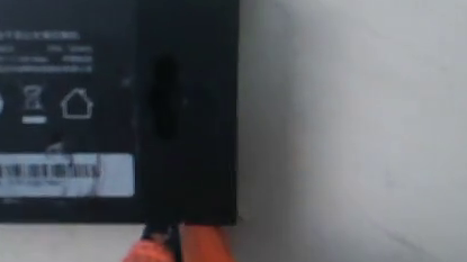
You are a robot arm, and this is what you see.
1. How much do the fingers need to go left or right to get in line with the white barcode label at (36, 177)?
It comes to 2.9cm to the left.
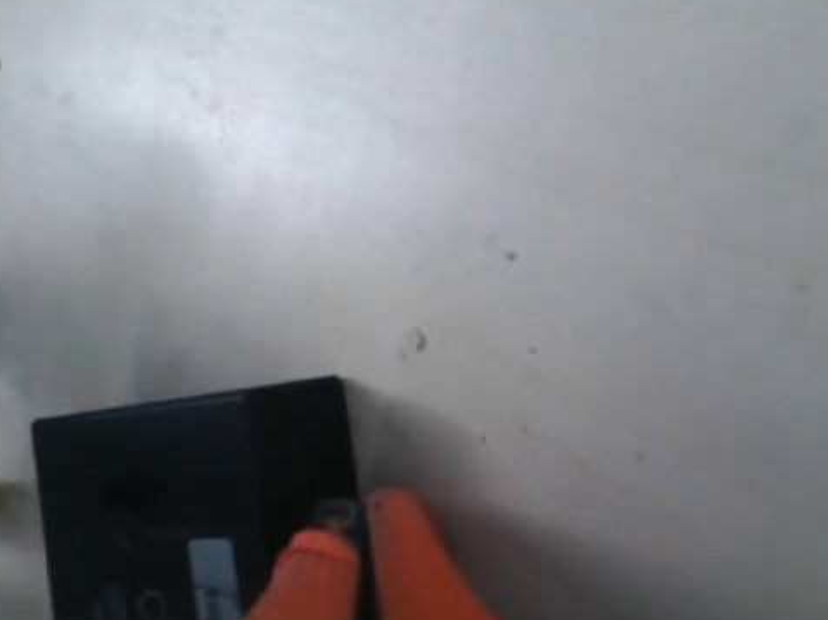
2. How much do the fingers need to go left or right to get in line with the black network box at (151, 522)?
It comes to 3.2cm to the left.
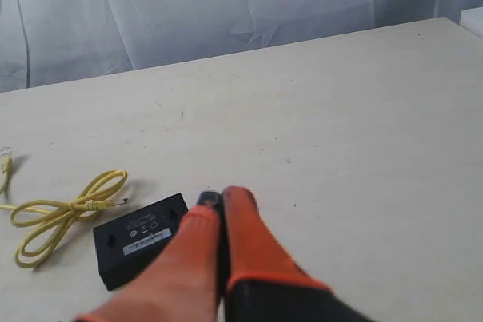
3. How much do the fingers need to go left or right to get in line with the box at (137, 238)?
It comes to 7.0cm to the left.
